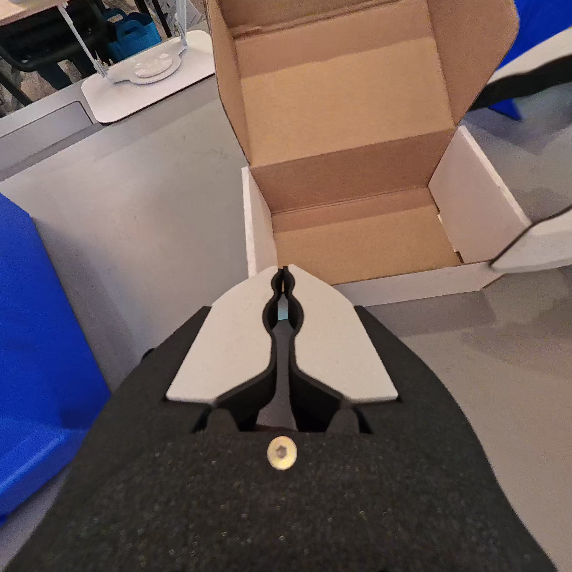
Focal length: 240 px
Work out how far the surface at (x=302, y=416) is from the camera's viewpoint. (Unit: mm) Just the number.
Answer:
152
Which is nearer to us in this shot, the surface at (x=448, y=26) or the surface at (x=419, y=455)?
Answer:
surface at (x=419, y=455)
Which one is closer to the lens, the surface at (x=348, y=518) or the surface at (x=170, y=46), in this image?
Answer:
surface at (x=348, y=518)
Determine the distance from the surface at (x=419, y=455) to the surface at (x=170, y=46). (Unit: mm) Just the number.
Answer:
593
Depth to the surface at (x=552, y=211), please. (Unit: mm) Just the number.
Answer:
188
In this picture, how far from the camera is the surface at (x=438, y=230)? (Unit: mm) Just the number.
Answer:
192
